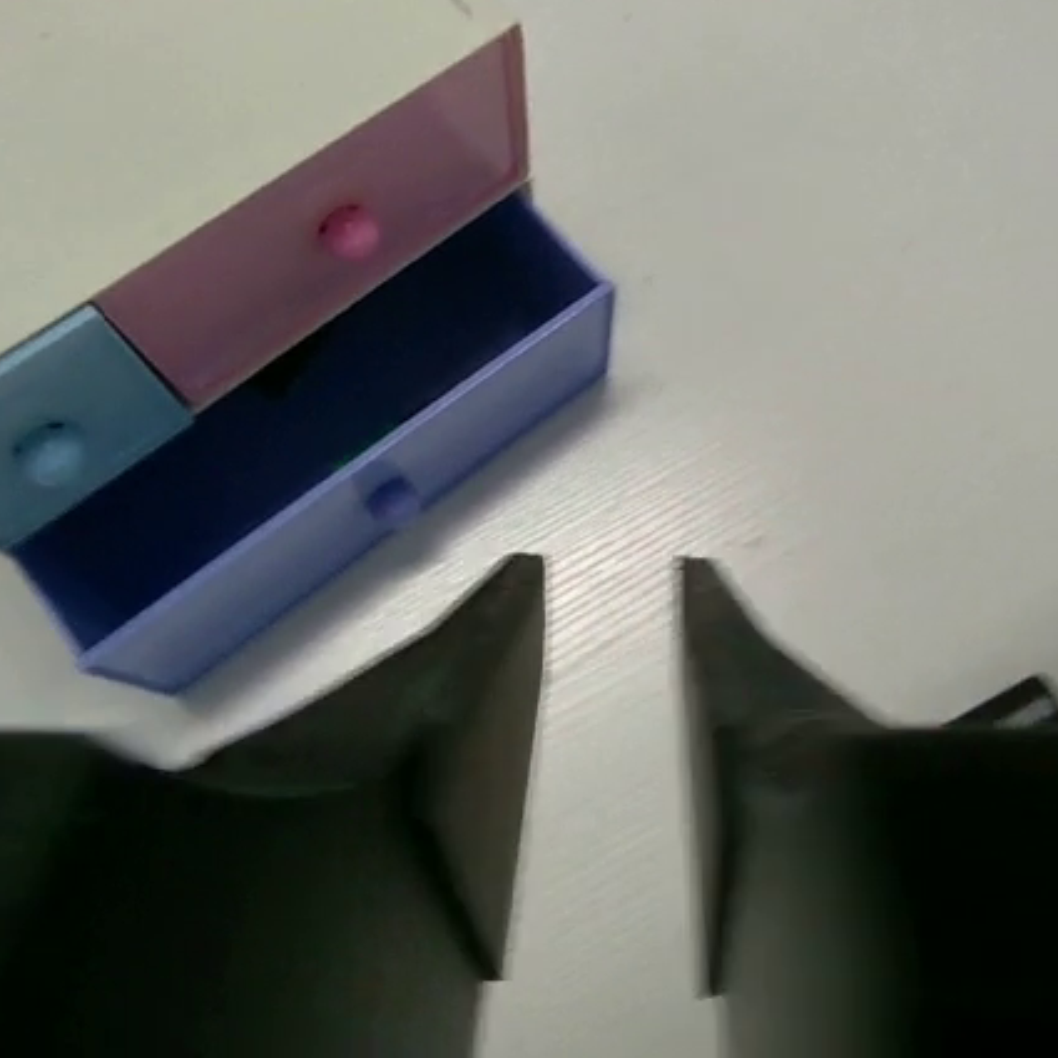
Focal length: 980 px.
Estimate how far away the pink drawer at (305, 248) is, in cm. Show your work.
Physical size ≈ 14.7 cm
Endpoints: (145, 355), (522, 104)
Apparent size = √((522 - 145)² + (355 - 104)²) = 453 px
Distance from the camera = focal length × physical size / apparent size = 980 × 14.7 / 453 = 31.8 cm
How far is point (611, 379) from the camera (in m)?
0.437
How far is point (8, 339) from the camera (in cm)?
25.8
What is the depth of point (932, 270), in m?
0.467
